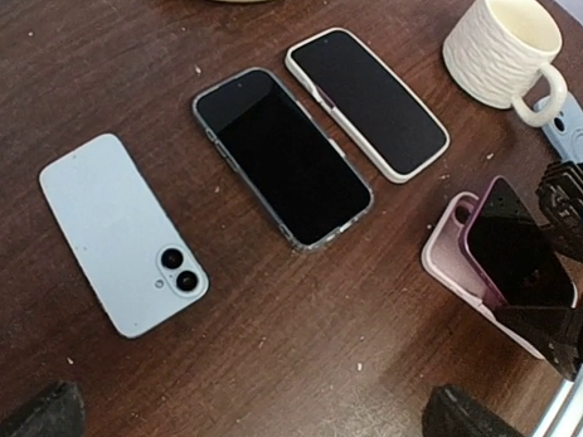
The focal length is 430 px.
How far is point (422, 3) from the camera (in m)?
0.42
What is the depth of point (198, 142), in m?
0.32
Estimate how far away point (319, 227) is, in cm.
29.6
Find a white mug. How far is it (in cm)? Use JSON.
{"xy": [504, 43], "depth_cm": 30.5}
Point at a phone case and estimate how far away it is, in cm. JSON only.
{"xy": [117, 228], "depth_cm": 28.4}
